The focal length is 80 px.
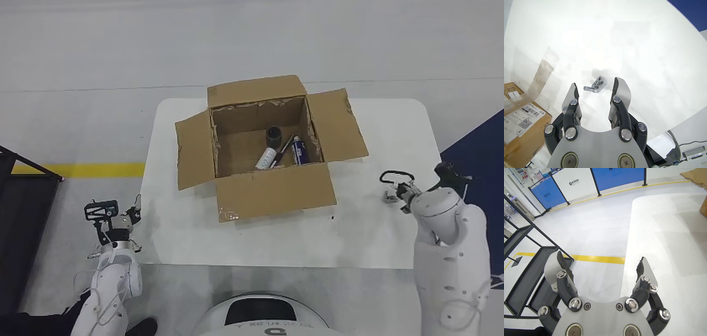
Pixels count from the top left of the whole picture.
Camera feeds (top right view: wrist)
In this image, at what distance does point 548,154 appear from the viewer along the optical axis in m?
0.38

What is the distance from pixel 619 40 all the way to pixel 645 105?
0.502ft

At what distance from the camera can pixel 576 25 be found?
0.17 m

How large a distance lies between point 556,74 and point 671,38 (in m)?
0.28

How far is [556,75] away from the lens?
22.1cm

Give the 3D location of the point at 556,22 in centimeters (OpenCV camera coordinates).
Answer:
(-10.7, -14.4, 17.8)

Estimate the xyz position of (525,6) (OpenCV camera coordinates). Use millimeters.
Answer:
(-217, -218, 189)

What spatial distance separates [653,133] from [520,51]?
0.47m

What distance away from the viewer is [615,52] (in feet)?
0.52

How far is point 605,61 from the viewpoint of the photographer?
17.1 centimetres

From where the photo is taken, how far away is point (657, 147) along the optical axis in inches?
19.90

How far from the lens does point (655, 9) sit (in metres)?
0.12

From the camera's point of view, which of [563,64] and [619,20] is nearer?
[619,20]

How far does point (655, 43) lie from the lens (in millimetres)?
134

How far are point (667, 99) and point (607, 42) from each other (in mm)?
178

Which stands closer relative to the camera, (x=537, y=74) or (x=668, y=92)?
(x=668, y=92)
